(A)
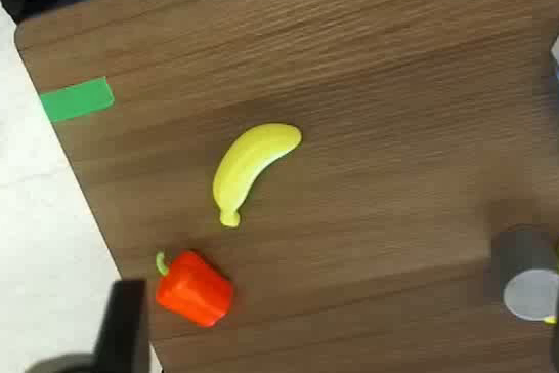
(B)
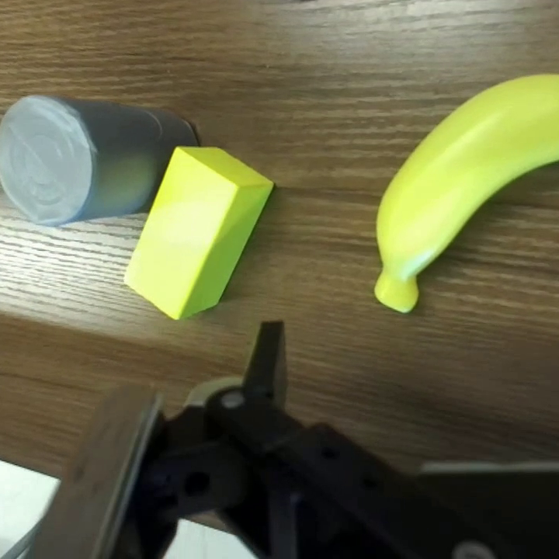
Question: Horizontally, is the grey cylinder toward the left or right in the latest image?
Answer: left

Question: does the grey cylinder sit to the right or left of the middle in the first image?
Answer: right

